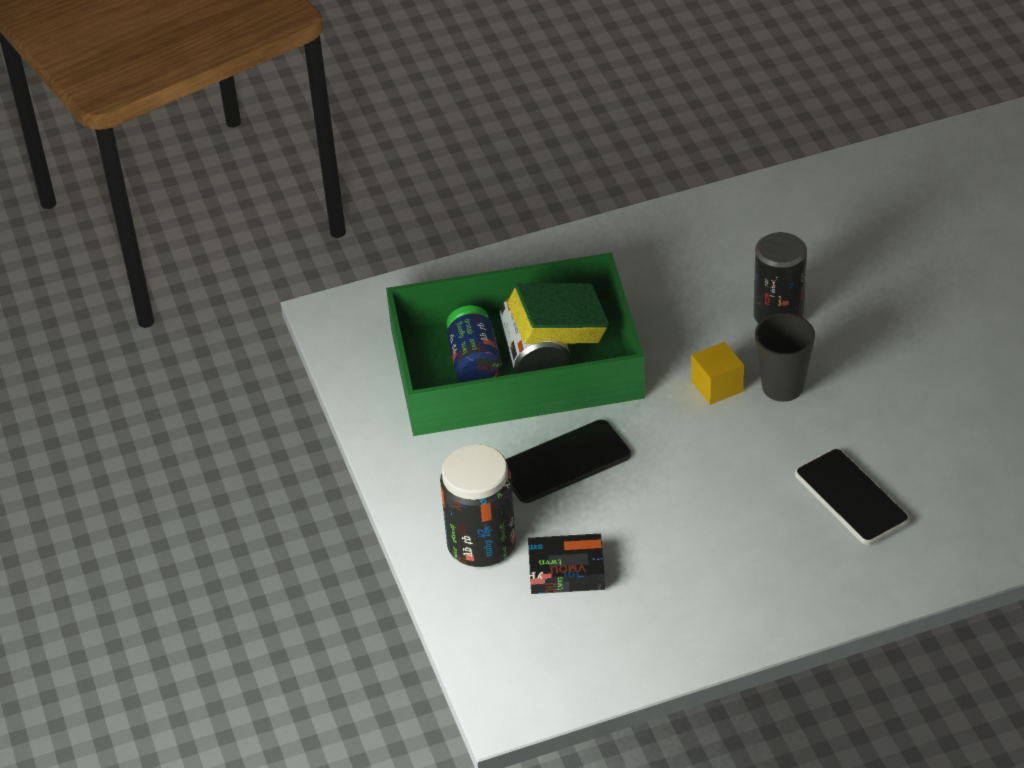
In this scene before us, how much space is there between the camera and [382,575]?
369.6cm

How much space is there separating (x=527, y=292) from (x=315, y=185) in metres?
1.35

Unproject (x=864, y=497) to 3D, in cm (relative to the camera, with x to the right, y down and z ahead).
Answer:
(42.8, 13.8, 294.6)

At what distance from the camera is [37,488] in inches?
151.97

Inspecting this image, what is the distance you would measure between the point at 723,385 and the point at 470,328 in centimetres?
33.2

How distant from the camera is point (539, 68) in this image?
4553mm

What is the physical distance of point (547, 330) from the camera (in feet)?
10.01

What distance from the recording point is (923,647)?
354.7 cm

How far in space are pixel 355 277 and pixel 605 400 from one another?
1173 mm

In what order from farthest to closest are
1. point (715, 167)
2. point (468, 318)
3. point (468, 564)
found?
point (715, 167)
point (468, 318)
point (468, 564)

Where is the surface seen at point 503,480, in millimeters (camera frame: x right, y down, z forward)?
(-10, 113, 2826)

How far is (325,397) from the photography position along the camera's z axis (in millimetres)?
3124

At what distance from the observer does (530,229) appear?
423.6 cm

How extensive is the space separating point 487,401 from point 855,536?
0.49 m

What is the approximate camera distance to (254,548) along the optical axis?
3748 mm

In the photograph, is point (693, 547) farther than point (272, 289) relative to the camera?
No

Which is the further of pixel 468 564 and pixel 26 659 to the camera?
pixel 26 659
